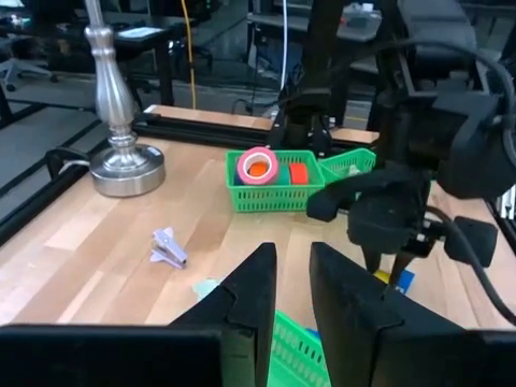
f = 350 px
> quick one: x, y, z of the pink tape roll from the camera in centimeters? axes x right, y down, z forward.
0.1, -6.5, 54.3
